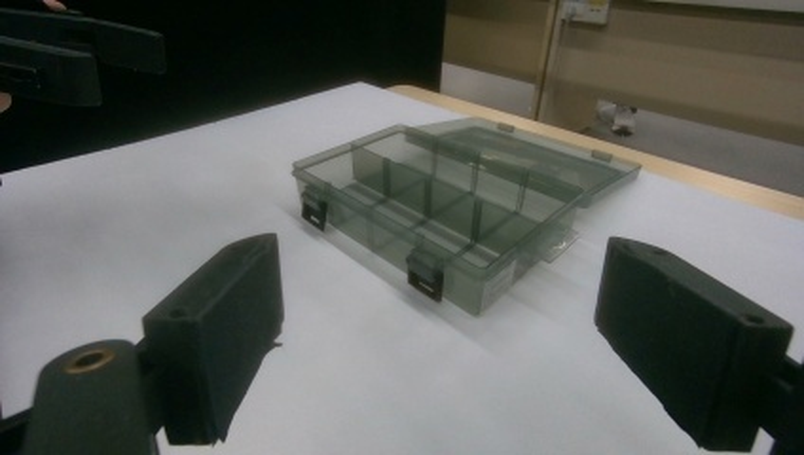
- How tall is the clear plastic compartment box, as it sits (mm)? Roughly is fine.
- Roughly 42mm.
